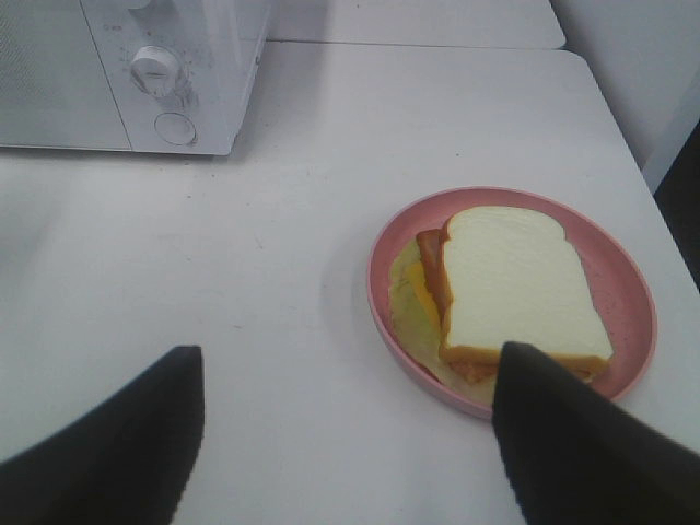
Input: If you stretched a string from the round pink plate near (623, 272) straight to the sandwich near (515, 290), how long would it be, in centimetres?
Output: Close to 11 cm.
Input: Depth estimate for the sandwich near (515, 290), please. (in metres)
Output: Somewhere near 0.38 m.
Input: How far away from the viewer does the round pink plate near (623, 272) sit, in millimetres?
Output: Roughly 424 mm.
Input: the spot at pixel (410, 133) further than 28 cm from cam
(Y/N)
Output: Y
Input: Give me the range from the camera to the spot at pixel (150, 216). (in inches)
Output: It's about 19 in away.
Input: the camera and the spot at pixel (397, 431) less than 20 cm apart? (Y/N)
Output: N
